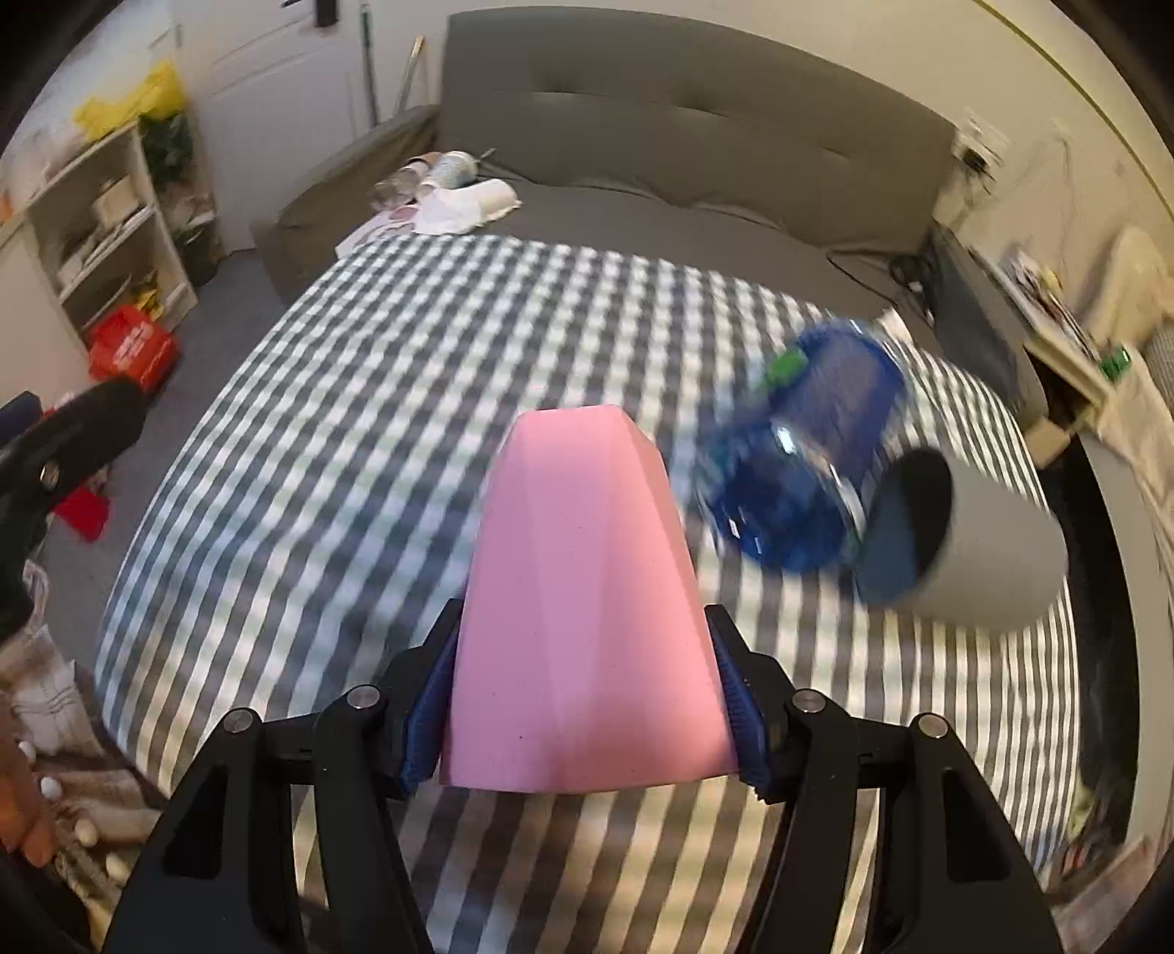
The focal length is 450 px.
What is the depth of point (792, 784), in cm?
5.9
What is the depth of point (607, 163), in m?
0.78
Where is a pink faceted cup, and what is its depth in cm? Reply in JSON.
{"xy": [580, 610], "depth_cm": 8.7}
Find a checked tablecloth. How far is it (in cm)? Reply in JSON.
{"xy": [367, 382], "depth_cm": 21.2}
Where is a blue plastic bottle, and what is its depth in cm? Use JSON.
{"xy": [808, 470], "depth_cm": 12.4}
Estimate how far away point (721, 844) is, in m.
0.12
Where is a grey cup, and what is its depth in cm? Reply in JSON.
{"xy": [969, 536], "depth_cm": 11.5}
